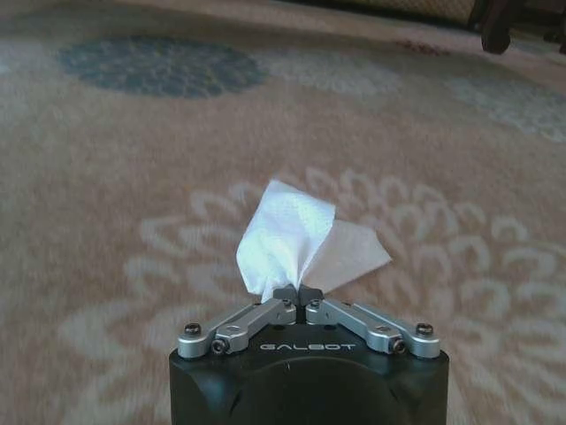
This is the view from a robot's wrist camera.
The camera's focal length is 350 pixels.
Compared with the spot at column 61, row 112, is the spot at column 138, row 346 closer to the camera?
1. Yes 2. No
1.

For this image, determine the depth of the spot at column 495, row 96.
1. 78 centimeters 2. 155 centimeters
1.

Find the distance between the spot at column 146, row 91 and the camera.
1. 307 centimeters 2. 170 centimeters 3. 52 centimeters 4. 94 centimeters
3.

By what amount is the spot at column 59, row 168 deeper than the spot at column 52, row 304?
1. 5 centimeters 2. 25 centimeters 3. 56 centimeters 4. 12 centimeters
4.

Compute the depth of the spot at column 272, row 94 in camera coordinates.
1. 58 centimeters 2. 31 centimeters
1.

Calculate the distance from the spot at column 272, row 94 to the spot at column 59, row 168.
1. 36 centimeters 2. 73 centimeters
1.

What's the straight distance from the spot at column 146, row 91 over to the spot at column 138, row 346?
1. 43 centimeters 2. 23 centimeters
1.

